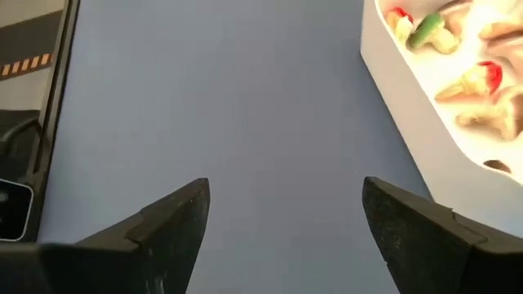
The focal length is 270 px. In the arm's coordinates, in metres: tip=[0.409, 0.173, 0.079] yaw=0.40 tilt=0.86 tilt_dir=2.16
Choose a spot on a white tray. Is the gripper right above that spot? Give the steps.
White tray: at (475, 189)
Spot straight below the gripper: (302, 227)
Gap right in the image ≈ 0.085 m
Gap up in the image ≈ 0.006 m
Image right, in the arm's axes = (cos(yaw), sin(yaw)) = (cos(0.40), sin(0.40)) = (0.921, 0.389)
Image up, in the arm's axes = (-sin(yaw), cos(yaw)) = (-0.389, 0.921)
Move = gap right * image right + gap up * image up = 0.085 * (0.921, 0.389) + 0.006 * (-0.389, 0.921) = (0.076, 0.039) m
Target = tip + move = (0.409, 0.173) + (0.076, 0.039) = (0.485, 0.212) m
Distance to move = sqrt(0.076^2 + 0.039^2) = 0.085 m
Lined up (within 0.02 m)? 0.085 >= 0.02, so no
